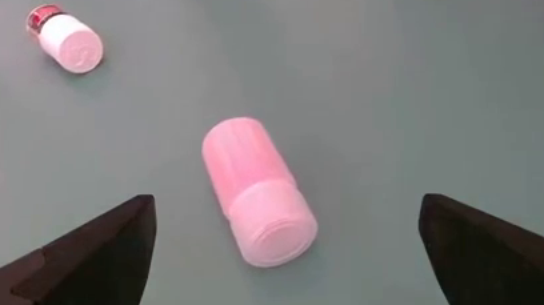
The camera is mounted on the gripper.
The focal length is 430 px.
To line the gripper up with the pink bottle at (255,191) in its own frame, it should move 0.007 m to the left and 0.025 m down.
